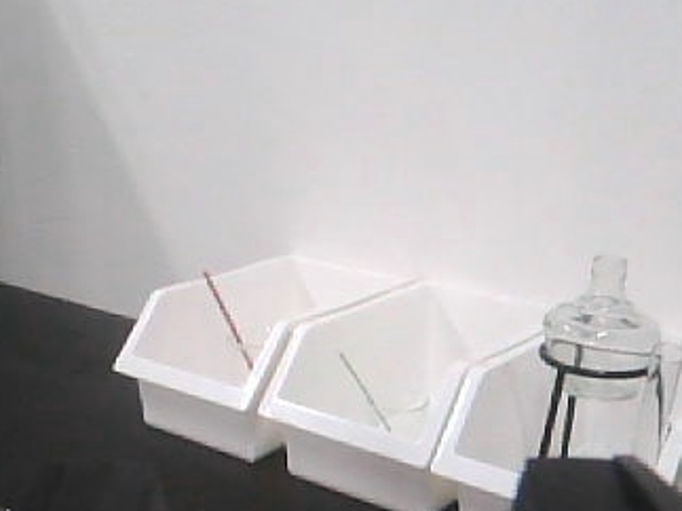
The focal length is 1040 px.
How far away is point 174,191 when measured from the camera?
1131 mm

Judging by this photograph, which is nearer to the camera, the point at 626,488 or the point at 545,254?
the point at 626,488

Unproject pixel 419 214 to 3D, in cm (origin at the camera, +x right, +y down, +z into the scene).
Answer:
(7.2, -3.7, 95.1)

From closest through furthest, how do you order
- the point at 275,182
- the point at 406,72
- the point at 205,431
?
the point at 205,431
the point at 406,72
the point at 275,182

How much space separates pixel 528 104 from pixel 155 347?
14.93 inches

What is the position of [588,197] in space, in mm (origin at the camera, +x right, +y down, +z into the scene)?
(202, -47, 852)

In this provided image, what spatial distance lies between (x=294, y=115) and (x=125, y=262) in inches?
12.12

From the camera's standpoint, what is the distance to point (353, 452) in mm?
767

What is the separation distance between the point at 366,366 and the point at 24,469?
0.28 m

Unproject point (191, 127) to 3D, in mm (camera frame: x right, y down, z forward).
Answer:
(-158, -134, 1099)

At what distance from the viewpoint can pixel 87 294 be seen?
4.087 ft

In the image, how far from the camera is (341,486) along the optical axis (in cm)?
79.2

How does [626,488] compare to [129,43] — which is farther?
[129,43]

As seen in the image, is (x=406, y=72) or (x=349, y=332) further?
(x=406, y=72)

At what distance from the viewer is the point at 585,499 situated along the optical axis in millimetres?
102

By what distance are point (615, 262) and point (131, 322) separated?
641 millimetres

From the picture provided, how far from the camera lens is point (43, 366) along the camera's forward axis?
104.7 cm

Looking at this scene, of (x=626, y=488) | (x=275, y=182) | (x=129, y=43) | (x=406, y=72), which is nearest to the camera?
(x=626, y=488)

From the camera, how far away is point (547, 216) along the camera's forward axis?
87.7cm

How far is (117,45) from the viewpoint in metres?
1.14

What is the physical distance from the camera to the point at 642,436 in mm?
708

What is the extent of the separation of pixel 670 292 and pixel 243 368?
0.38 metres

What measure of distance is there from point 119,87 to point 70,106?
0.09 meters
